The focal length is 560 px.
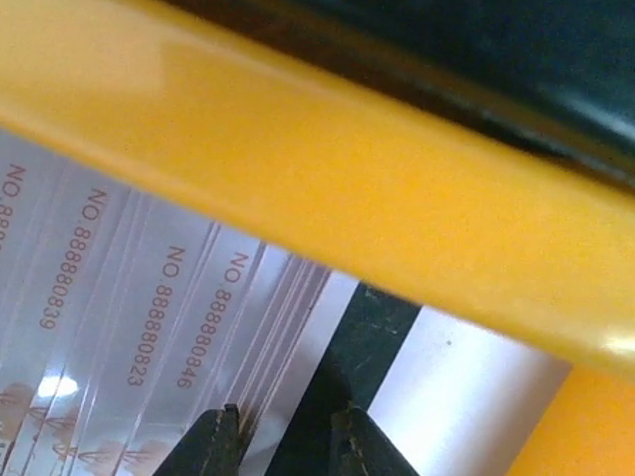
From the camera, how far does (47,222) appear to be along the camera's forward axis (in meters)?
0.092

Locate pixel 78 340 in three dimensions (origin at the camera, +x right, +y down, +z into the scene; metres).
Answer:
(-0.042, 0.018, 0.096)

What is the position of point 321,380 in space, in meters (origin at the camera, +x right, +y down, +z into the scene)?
(0.001, 0.023, 0.088)

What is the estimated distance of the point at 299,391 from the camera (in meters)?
0.089

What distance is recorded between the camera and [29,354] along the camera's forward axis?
9.6cm

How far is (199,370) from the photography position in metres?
0.098

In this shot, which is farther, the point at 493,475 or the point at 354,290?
the point at 493,475

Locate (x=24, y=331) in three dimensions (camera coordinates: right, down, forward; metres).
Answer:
(-0.052, 0.017, 0.095)

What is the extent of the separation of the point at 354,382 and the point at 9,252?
0.063 meters

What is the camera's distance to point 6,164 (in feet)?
0.296

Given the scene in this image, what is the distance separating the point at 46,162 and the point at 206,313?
3.7cm

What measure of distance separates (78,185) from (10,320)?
0.028 m

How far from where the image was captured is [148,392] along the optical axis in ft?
0.322

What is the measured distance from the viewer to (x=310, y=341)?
8.7cm

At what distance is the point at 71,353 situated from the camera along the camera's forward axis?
0.096 m

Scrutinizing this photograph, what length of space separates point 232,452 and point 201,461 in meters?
0.013

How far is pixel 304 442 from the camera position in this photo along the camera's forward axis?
0.090 meters

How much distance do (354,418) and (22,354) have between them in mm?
60

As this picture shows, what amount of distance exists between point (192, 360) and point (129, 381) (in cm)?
1.2
